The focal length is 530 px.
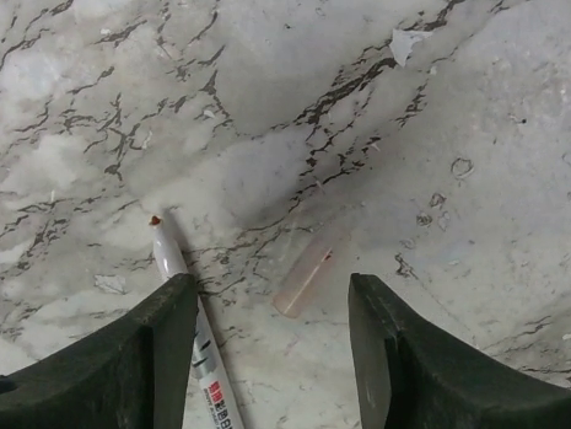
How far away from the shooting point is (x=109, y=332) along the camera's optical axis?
3.98 inches

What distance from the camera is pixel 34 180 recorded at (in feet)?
0.559

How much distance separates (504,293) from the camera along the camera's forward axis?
0.163 m

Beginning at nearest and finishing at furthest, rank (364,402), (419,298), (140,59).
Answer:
(364,402) → (140,59) → (419,298)

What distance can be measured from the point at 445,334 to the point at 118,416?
5.8 centimetres

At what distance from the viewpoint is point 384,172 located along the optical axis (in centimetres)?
15.2

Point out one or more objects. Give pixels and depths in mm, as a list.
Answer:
- whitish pen (205, 370): 182 mm

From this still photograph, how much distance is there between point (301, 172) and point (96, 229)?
0.071 metres

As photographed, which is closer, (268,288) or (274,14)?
(274,14)

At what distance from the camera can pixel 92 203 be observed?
171 millimetres

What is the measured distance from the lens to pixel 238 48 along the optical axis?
5.61 inches

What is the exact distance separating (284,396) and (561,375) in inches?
3.77

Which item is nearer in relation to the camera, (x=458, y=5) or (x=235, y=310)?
(x=458, y=5)

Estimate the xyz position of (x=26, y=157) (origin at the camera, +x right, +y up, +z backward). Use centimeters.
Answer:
(-8.1, 1.8, -16.8)

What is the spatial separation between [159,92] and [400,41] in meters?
0.068

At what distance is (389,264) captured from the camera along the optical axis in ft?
0.539

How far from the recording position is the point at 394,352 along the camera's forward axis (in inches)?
3.54

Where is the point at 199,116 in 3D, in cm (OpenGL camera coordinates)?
(-2.4, 2.8, -15.3)
